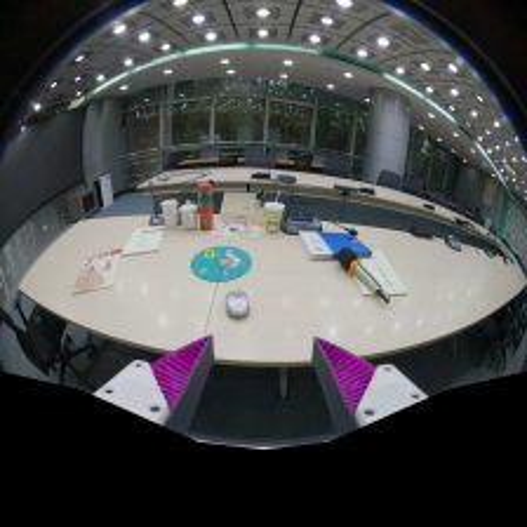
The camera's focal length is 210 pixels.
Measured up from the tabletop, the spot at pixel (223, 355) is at 0.000 m.
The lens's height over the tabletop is 0.424 m.
